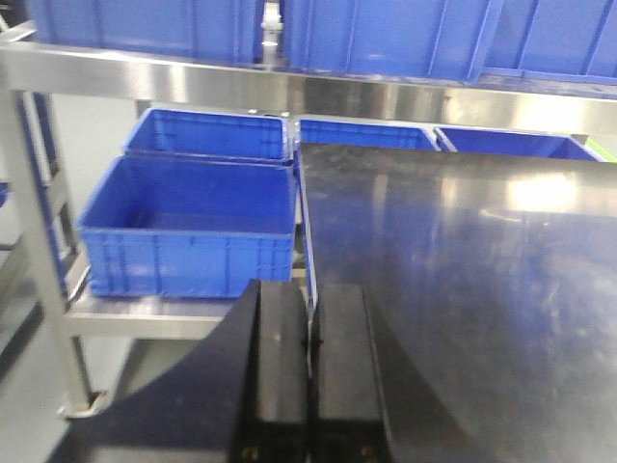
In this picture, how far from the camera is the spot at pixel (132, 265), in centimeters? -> Looks like 92.8 centimeters.
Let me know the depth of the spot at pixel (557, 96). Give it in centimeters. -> Somewhere near 69.2 centimeters.
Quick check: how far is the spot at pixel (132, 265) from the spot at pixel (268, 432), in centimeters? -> I'd say 90.6 centimeters.
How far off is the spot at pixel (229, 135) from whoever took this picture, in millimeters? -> Its depth is about 1418 millimeters.
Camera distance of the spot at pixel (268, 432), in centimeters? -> 8.1 centimeters, roughly.
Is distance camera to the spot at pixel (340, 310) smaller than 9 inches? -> yep
